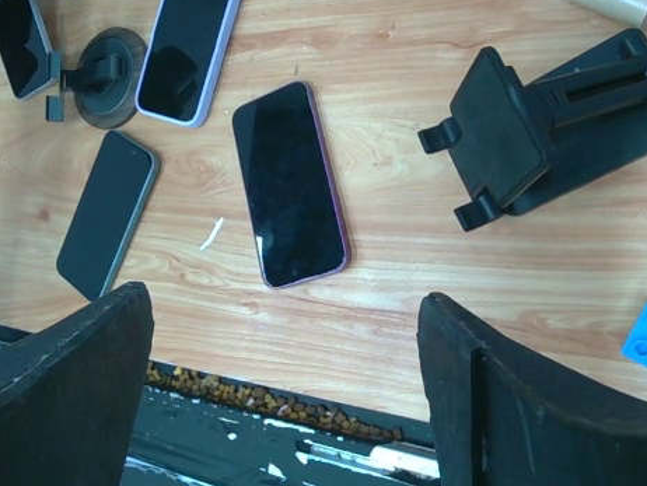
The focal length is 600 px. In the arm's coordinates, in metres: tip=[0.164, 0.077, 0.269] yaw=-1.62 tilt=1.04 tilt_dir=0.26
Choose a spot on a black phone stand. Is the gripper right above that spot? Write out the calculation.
Black phone stand: pixel (541, 136)
Spot straight below the gripper: (492, 284)
Gap right in the image ≈ 0.043 m
Gap up in the image ≈ 0.070 m
Image right, in the arm's axes = (cos(yaw), sin(yaw)) = (cos(-1.62), sin(-1.62)) = (-0.049, -0.999)
Image up, in the arm's axes = (-sin(yaw), cos(yaw)) = (0.999, -0.049)
Move = gap right · image right + gap up · image up = 0.043 · (-0.049, -0.999) + 0.070 · (0.999, -0.049) = (0.068, -0.046) m
New position = tip + move = (0.164, 0.077) + (0.068, -0.046) = (0.232, 0.031) m
Distance to move = √(0.068² + (-0.046)²) = 0.082 m
Lined up (within 0.02 m)? 0.082 ≥ 0.02, so no
